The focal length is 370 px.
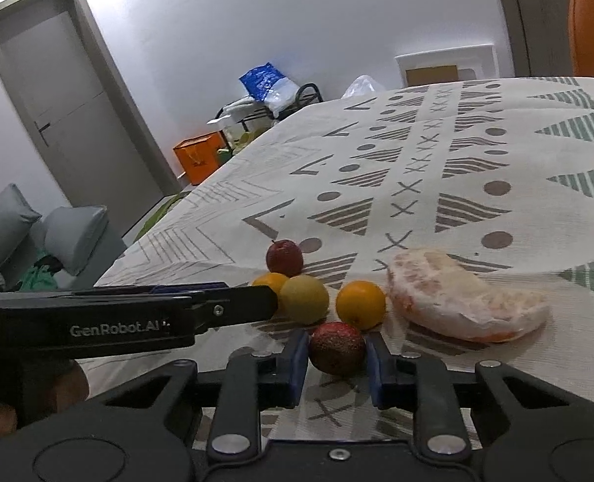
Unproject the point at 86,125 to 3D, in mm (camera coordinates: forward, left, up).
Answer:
(2249, 1539, 831)

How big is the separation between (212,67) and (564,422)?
2412 mm

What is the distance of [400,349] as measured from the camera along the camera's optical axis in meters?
0.16

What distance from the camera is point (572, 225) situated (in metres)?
0.17

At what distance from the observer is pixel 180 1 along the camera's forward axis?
1847 mm

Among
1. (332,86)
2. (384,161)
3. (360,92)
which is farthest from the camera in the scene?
(332,86)

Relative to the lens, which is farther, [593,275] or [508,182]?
[508,182]

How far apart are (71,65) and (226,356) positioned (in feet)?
9.27

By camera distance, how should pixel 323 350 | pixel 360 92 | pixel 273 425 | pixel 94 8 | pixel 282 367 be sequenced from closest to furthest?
pixel 282 367 < pixel 323 350 < pixel 273 425 < pixel 360 92 < pixel 94 8

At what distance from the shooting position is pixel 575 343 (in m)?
0.12

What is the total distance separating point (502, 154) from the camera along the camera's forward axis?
0.800 ft

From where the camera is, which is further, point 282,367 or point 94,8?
point 94,8

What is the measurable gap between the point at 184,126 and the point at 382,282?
2.67 m

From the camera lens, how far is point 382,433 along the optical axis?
0.13 meters

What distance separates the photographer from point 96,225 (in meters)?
1.41

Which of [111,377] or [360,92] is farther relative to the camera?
[360,92]

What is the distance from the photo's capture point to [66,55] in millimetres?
2034

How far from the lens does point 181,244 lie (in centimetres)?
33.9

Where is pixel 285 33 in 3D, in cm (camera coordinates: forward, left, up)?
(172.7, 8.5, 109.5)

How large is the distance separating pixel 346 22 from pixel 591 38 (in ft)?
4.53

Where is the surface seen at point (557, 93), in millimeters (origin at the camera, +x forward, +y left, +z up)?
(296, -271, 162)

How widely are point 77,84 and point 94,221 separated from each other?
4.865 feet

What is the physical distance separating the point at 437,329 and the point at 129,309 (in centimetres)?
12.7
